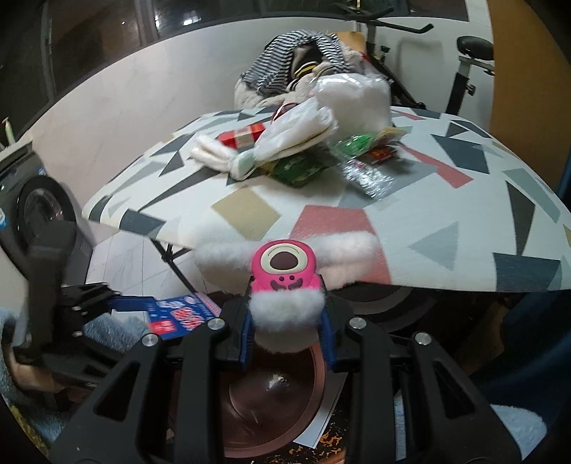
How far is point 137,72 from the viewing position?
734 mm

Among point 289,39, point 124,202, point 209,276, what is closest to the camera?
point 209,276

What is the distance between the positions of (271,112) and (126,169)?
431 mm

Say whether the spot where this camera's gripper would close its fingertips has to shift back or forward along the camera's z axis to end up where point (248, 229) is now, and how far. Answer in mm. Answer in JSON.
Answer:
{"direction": "forward", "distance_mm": 69}

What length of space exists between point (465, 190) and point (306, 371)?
1.291ft

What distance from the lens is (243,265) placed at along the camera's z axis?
113 mm

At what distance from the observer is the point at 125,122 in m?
0.865

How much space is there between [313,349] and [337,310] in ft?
0.645

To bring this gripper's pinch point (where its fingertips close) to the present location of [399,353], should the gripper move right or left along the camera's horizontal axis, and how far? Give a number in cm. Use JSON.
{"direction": "right", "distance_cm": 4.0}

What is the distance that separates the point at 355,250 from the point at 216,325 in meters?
0.080

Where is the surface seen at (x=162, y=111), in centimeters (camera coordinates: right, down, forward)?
(-68.2, -64.8, 95.0)

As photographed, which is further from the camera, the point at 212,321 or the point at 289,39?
the point at 289,39

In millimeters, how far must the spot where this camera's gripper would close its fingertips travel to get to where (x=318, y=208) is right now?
97

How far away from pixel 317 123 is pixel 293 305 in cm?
15.9

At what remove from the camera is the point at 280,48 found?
2.498ft

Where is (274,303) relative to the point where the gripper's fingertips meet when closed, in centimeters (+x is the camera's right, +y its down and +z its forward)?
(-0.6, -0.5, -4.0)

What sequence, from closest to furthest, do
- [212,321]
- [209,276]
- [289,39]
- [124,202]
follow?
[212,321] < [209,276] < [124,202] < [289,39]

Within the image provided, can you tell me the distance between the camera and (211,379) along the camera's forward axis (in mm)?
50

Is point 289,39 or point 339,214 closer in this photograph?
point 339,214

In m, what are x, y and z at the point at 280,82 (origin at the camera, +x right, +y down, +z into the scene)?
(-0.024, -0.671, 0.844)

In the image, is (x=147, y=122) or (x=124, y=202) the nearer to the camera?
(x=124, y=202)

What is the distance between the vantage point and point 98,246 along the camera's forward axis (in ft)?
3.582

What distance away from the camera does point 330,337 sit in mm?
72

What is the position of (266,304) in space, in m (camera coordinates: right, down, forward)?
(-0.008, 0.032, 0.089)

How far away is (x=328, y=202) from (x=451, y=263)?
126mm

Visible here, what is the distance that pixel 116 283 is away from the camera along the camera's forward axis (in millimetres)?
827

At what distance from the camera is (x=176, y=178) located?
1.052 feet
